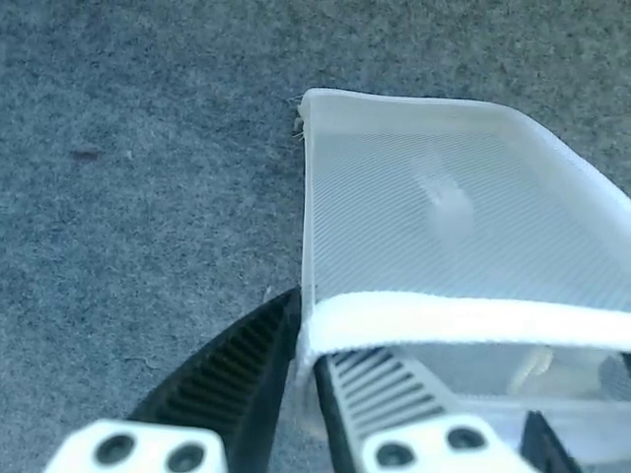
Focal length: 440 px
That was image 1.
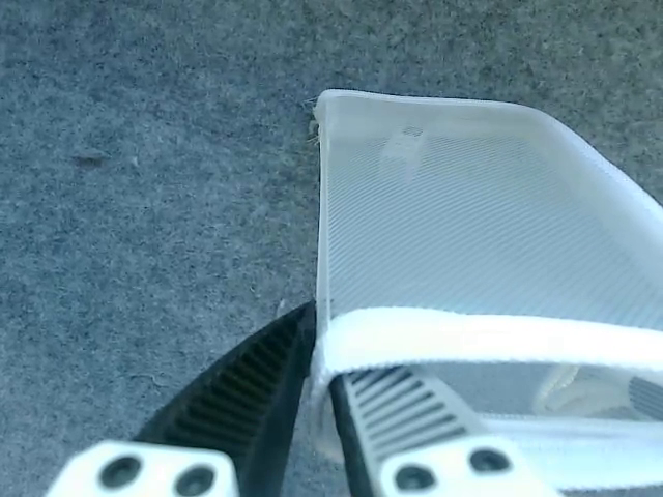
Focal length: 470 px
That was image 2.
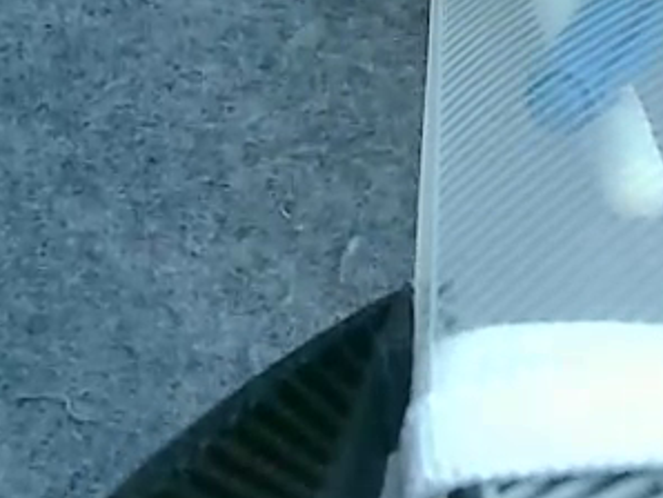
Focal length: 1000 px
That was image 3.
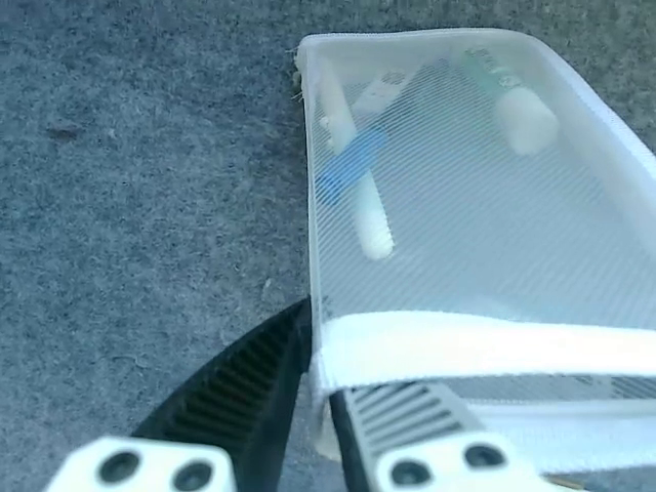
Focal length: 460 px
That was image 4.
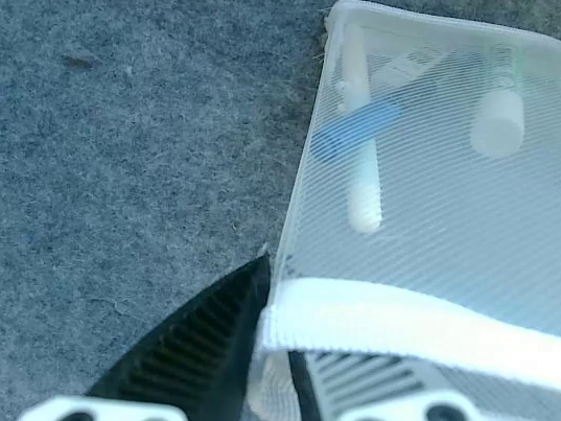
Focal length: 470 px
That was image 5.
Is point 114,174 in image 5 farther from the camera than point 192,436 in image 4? Yes
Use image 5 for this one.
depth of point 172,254 27.5 cm
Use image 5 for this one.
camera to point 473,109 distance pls 25.7 cm
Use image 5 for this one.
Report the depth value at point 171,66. 26.0 cm
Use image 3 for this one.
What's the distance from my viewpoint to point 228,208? 27.7 cm
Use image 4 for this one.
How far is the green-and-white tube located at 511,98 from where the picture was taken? 23.9 cm
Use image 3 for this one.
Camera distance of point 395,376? 12.5 cm
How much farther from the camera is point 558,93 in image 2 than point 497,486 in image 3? 17.9 cm
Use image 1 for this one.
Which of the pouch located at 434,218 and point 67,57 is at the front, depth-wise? The pouch located at 434,218
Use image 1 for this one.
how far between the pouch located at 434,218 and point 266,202 11.7 cm
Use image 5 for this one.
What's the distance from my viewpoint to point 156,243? 27.5 cm
